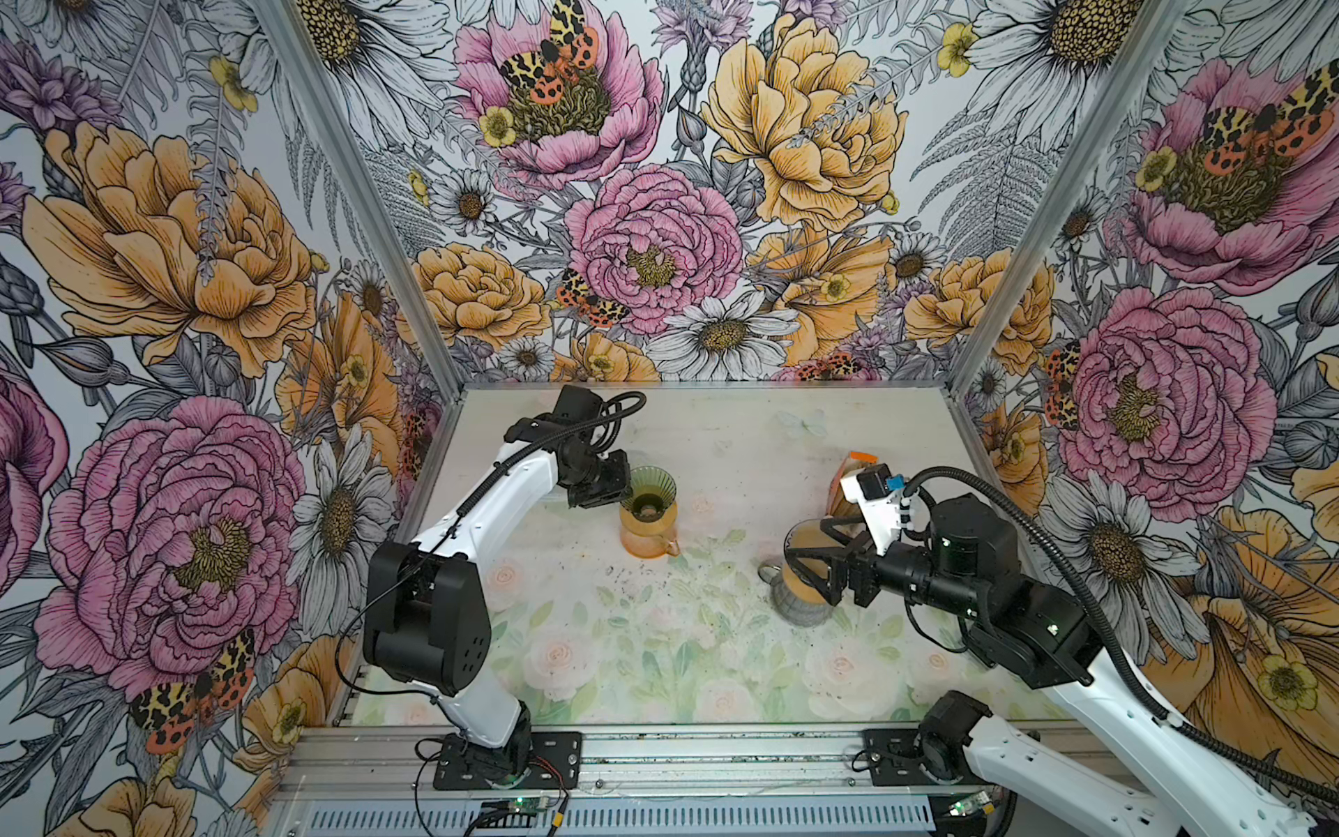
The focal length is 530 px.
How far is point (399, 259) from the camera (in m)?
1.01
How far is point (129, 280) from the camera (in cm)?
54.3
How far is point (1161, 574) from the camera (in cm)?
75.2
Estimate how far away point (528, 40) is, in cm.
77.9
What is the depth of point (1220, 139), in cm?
67.4
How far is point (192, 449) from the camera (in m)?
0.61
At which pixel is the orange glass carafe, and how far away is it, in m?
(646, 547), 0.960 m
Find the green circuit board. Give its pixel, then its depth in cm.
(960, 808), 72.2 cm
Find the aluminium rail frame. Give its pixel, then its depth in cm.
(801, 780), 74.1 cm
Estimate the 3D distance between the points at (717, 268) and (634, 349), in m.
0.27
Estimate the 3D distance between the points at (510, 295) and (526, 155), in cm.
29.1
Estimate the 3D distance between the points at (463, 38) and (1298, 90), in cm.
104.4
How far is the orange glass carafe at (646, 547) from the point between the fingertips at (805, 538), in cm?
37.5
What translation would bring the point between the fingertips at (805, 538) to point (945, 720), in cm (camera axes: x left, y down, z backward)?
-17.7, 22.9, -0.1
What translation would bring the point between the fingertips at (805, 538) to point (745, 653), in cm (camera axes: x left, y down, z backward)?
5.4, 22.1, -18.7
